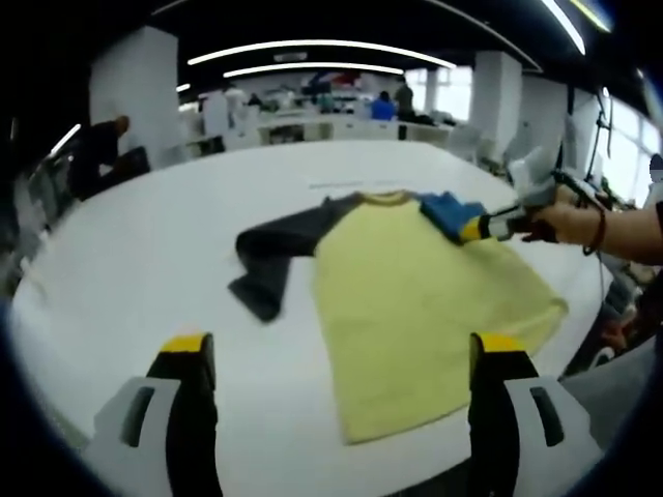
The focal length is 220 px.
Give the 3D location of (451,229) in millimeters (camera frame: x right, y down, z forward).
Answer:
(195, -23, 350)

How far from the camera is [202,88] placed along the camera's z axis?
391.8 cm

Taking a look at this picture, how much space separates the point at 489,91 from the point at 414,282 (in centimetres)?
473.3

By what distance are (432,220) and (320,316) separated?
28.2 centimetres

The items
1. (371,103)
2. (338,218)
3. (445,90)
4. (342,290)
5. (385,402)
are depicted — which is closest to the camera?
(385,402)

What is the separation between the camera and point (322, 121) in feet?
7.121

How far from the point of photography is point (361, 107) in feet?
8.573

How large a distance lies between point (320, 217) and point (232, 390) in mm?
291

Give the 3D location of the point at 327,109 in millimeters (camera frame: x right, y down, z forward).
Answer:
(-286, -3333, 4787)

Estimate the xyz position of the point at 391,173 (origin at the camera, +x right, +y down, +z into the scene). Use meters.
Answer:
(0.155, -0.207, 0.625)

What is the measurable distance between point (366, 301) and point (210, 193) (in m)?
0.519

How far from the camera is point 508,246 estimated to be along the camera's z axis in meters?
0.340

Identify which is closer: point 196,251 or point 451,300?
point 451,300

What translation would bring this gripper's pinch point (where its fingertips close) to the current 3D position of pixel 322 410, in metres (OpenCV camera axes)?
(-0.012, 0.096, 0.026)

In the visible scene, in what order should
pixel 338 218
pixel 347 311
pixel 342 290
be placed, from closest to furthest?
1. pixel 347 311
2. pixel 342 290
3. pixel 338 218

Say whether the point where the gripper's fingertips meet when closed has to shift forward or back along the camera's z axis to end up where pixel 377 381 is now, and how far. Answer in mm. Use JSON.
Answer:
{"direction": "forward", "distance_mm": 48}

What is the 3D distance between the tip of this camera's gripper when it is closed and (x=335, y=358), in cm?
9.4

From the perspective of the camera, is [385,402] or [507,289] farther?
[507,289]

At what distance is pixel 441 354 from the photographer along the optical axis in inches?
7.44

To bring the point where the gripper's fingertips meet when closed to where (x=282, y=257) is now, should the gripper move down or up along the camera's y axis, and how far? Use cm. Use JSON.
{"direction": "up", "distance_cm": 3.0}

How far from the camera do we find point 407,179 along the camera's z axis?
59.0 centimetres

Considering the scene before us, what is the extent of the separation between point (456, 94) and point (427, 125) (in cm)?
293.2

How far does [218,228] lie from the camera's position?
1.253 ft

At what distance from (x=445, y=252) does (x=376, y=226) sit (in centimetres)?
12.7

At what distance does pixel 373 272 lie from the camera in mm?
289

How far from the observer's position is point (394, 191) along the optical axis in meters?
0.519

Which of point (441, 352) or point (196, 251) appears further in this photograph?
point (196, 251)
